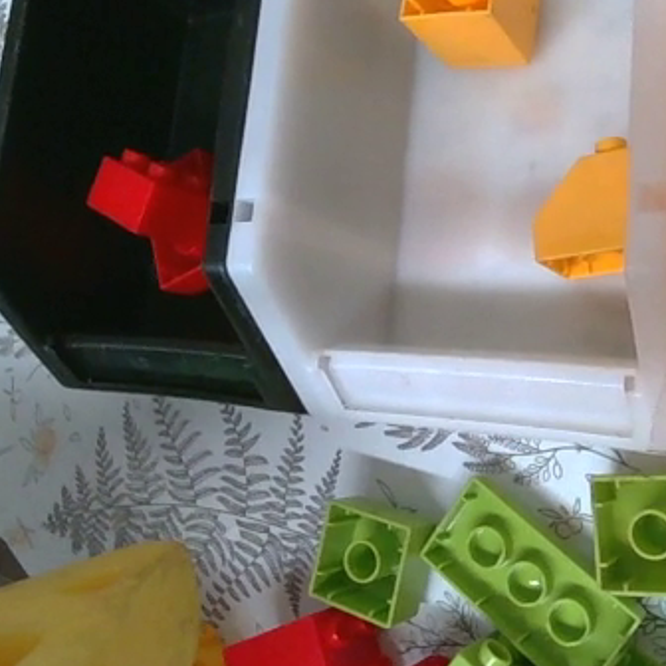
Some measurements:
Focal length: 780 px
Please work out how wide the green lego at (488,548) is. I'd put it at 3.1 centimetres.
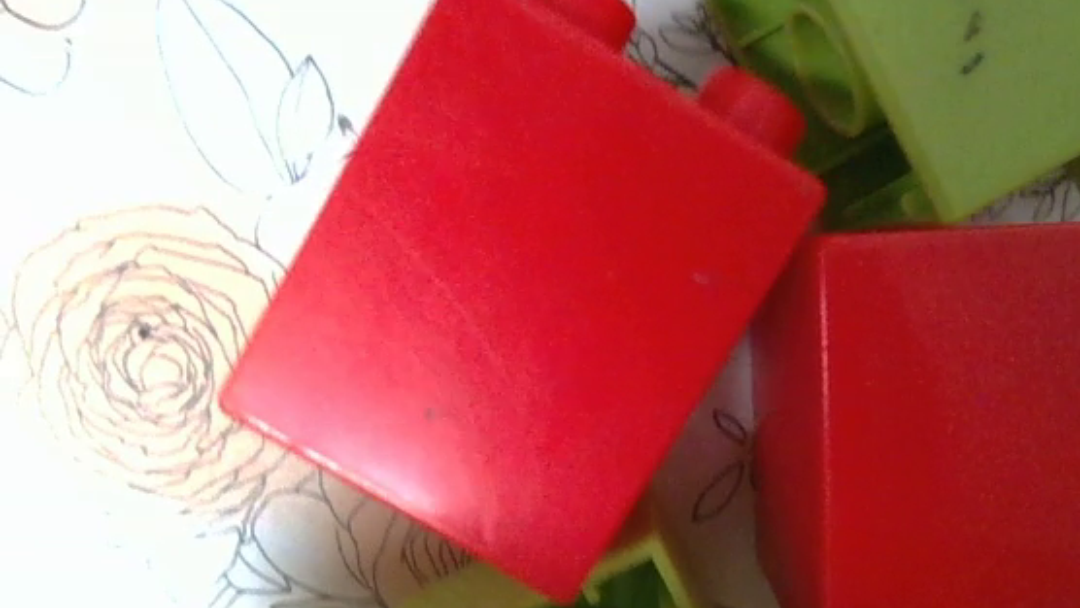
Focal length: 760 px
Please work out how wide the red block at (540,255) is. I'd put it at 3.1 centimetres.
